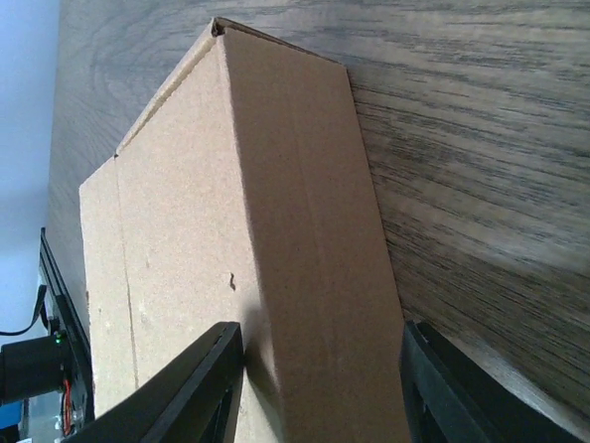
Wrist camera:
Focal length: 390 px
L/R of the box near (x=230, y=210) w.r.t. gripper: left
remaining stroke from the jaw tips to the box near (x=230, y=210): 17 millimeters
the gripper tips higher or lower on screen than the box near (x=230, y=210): lower
